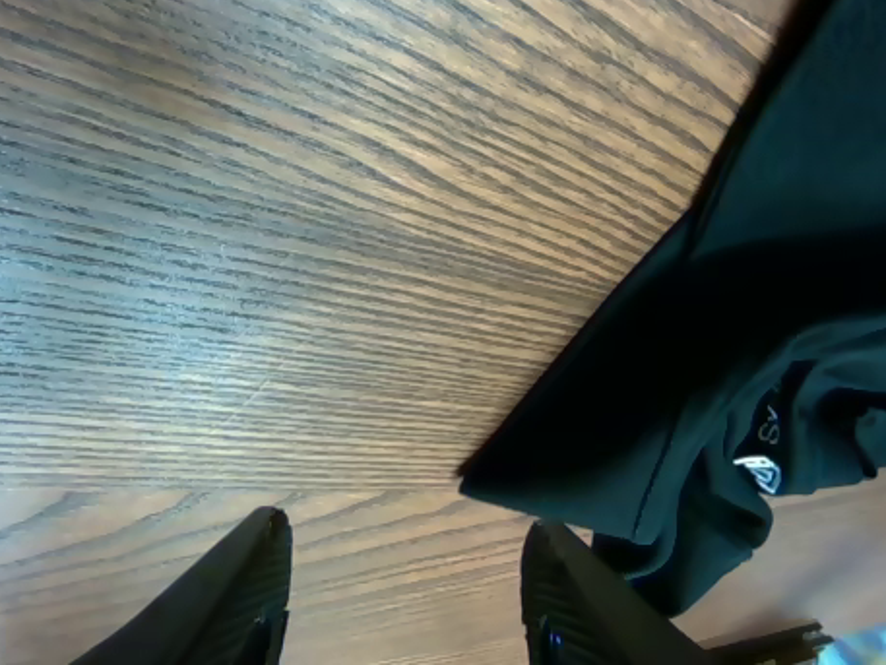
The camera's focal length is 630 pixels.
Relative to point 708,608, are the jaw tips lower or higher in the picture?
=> The jaw tips are higher in the picture.
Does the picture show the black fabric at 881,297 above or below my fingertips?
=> In the picture, the black fabric at 881,297 is above the fingertips.
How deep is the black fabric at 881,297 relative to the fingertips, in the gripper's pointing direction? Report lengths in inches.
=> Along the tool axis, the black fabric at 881,297 sits beyond the tool tip by 4.2 in.
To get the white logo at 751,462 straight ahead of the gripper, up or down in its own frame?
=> In the tool frame, the vertical direction toward the white logo at 751,462 is down.
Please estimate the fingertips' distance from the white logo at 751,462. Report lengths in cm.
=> The white logo at 751,462 sits 18.9 cm from the gripper's fingertips.
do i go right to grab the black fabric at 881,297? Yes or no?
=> Yes
